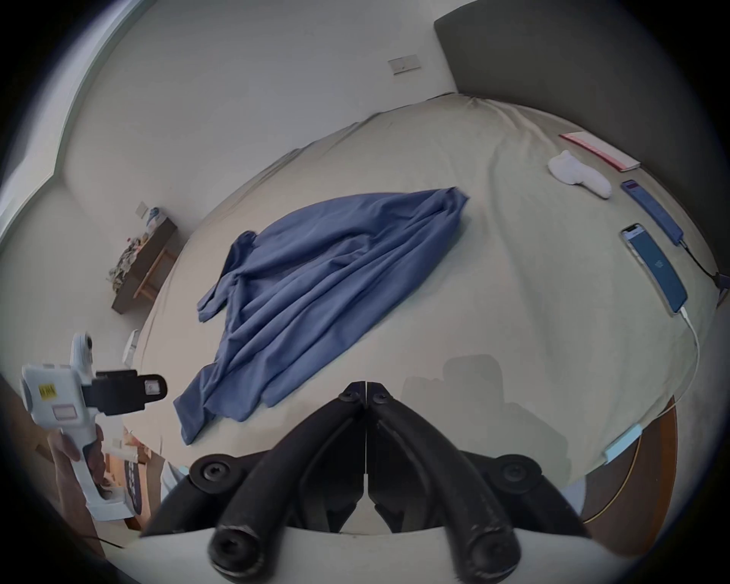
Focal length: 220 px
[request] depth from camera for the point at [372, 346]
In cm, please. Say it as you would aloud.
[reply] twenty-three centimetres
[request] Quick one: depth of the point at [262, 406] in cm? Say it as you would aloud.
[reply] twenty-four centimetres
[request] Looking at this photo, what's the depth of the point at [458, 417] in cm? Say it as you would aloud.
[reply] sixteen centimetres
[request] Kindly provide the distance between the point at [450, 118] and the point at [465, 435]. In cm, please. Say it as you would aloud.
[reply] eighty-eight centimetres
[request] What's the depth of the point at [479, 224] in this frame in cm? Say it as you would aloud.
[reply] twenty-six centimetres
